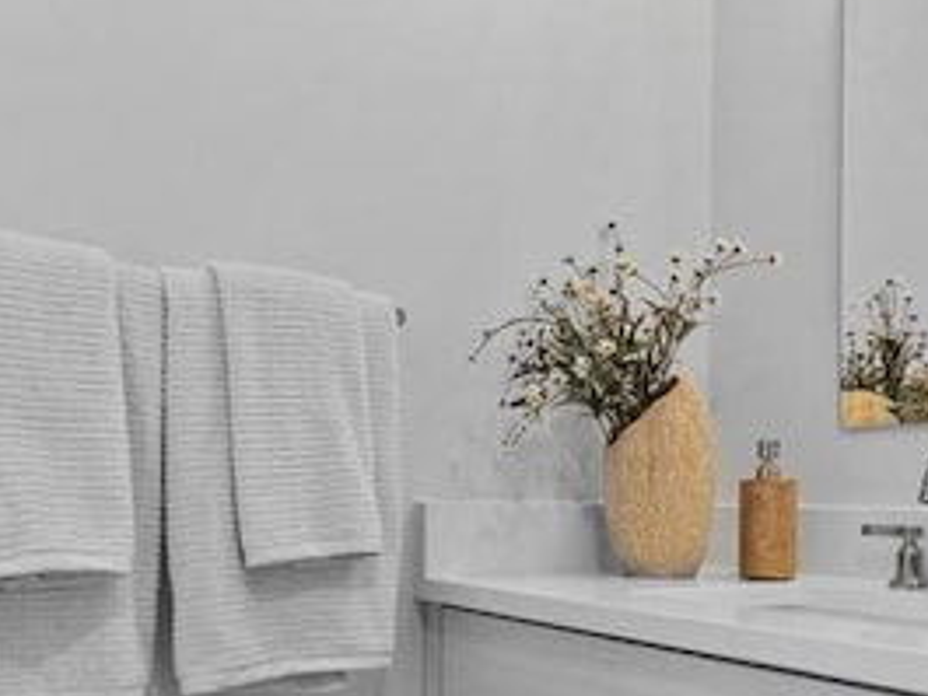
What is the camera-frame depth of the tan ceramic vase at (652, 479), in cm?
145.2
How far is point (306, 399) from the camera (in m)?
1.207
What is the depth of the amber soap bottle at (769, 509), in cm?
148.2
